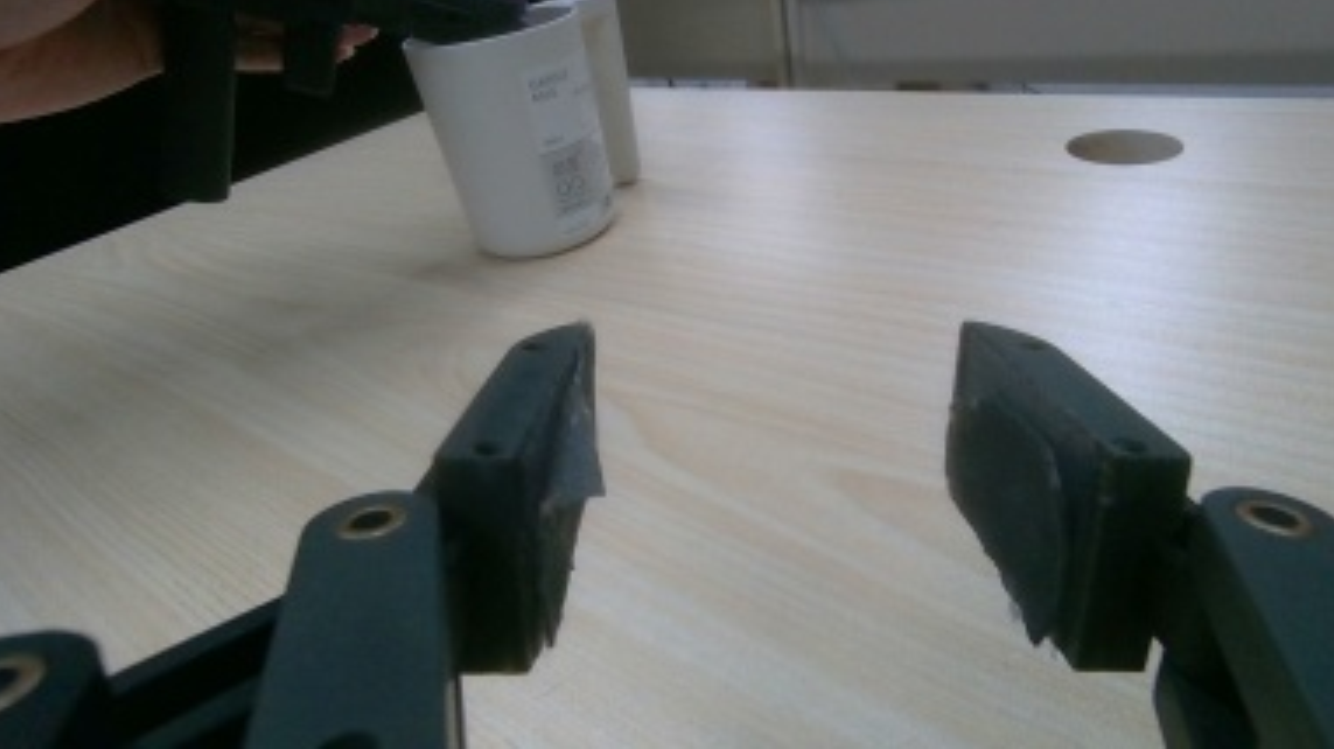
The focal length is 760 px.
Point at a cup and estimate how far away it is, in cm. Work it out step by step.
Location: (502, 85)
Edge pixels: (493, 41), (544, 252)
Apparent span = √((544 − 493)² + (252 − 41)²) = 217 px
True span ≈ 9.2 cm
Depth = focal length × true span ÷ apparent span = 760 × 9.2 ÷ 217 = 32.2 cm
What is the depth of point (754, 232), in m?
0.337
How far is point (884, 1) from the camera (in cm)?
158.2
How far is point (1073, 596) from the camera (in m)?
0.074
